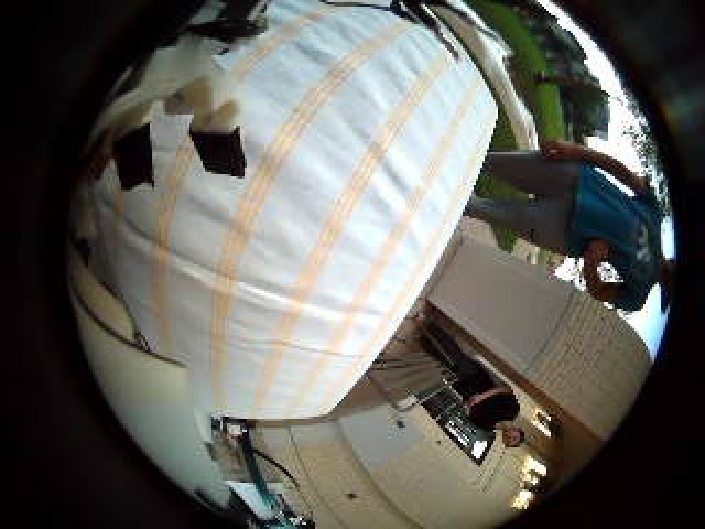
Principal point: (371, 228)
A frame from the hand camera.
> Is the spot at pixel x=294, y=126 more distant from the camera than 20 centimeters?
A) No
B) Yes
A) No
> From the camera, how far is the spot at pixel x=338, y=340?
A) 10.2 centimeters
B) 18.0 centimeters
B) 18.0 centimeters
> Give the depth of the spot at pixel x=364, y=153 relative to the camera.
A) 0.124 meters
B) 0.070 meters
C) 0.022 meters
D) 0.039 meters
A) 0.124 meters
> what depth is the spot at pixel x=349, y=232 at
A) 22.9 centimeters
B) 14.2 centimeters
B) 14.2 centimeters
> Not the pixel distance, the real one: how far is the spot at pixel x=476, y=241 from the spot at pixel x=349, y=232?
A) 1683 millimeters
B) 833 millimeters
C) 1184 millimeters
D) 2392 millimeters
A) 1683 millimeters
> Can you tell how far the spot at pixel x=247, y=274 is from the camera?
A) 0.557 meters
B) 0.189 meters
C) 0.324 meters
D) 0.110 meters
D) 0.110 meters
